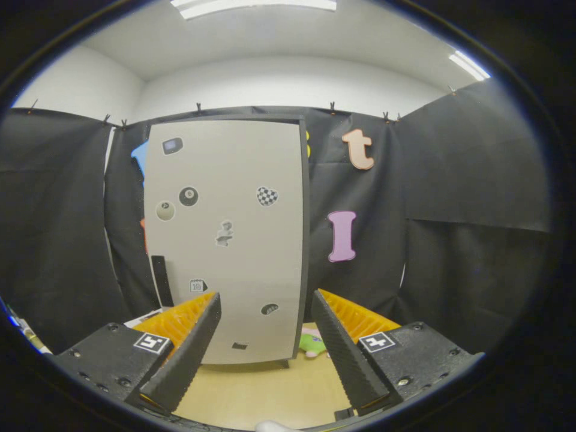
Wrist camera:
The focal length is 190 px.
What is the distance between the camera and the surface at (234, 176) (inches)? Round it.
The surface at (234, 176) sits about 16 inches away.
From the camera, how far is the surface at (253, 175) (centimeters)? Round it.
Around 41 centimeters.
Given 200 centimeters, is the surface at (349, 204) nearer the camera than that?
Yes.
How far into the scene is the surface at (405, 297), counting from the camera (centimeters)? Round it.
92 centimeters from the camera.
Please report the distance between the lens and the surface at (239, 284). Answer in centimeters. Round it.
Maybe 42 centimeters.
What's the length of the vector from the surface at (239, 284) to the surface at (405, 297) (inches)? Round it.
Estimated: 42 inches.
